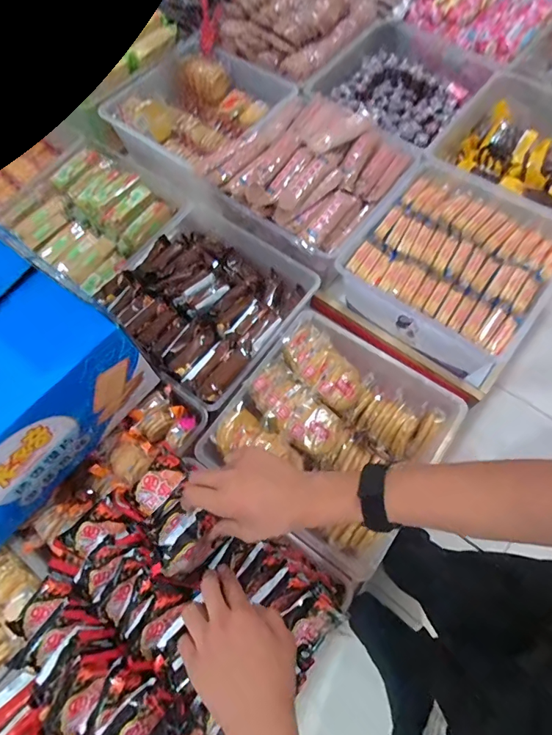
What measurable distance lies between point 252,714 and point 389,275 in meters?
0.577

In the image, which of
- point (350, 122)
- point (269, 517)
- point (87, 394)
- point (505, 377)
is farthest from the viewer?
point (505, 377)

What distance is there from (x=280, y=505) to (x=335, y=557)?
0.646 ft

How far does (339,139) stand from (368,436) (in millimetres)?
477

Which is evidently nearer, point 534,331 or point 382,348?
point 382,348

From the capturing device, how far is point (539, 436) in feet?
4.450

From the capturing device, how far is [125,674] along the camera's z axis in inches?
17.15

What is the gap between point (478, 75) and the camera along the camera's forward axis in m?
0.825

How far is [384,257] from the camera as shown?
69.2 centimetres

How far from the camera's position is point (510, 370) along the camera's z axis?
4.410 ft

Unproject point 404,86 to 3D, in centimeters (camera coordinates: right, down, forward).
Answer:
(25.7, -56.3, 84.9)

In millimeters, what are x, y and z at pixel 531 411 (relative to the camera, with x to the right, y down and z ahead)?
(797, 137, 1324)

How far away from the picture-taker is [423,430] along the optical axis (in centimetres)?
65.6

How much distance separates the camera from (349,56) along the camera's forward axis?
835mm

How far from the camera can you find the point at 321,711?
112.9 cm

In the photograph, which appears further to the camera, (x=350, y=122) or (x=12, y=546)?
(x=350, y=122)

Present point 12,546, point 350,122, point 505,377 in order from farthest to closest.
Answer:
point 505,377
point 350,122
point 12,546

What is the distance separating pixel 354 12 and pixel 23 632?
1.101m

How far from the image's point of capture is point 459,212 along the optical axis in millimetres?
703

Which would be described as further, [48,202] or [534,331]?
[534,331]

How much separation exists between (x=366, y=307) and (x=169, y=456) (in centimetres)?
40.4

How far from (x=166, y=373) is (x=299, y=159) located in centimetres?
40.2

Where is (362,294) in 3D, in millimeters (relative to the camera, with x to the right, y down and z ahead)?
(141, -118, 686)
